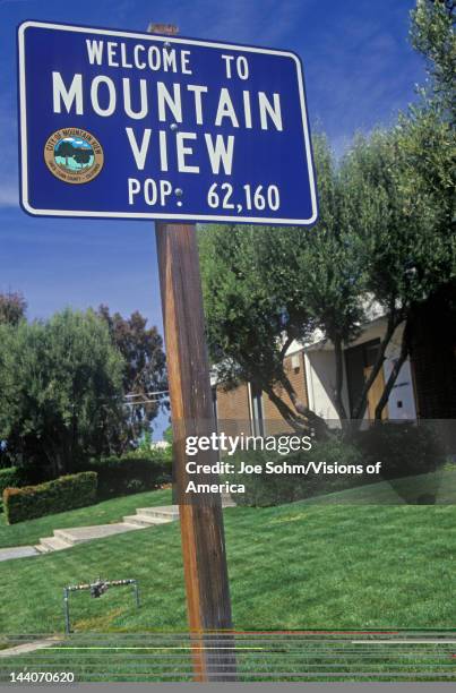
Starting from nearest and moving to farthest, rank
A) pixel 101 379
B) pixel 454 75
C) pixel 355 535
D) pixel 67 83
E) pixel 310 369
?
pixel 67 83 < pixel 355 535 < pixel 454 75 < pixel 310 369 < pixel 101 379

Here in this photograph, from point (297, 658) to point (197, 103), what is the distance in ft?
6.93

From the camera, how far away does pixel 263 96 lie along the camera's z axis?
288 cm

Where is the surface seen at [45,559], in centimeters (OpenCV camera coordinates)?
(-344, 403, 1355)

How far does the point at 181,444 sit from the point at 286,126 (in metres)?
1.34

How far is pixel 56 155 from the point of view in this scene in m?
2.54

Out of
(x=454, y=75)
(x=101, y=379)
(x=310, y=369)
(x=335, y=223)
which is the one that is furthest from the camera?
(x=101, y=379)

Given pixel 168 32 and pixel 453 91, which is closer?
pixel 168 32

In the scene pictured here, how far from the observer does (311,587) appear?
20.2 ft

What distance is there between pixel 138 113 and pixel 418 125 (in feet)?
24.6

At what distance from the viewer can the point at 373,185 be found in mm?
12375

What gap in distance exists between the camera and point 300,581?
6418 millimetres

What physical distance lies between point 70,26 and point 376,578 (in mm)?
4920

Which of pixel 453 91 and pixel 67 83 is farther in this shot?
pixel 453 91

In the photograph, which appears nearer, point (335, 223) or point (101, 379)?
point (335, 223)

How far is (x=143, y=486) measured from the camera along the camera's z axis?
72.3ft

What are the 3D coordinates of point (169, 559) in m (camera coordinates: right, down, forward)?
(-0.79, 2.85, 9.59)

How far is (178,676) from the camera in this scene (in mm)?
2588

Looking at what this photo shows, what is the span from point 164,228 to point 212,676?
1632 millimetres

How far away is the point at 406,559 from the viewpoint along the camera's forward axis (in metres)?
6.25

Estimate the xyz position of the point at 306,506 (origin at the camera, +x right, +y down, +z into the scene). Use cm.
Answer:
(100, 205, 919)

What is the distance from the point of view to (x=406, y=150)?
965 cm

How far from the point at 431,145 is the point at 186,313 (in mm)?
7417
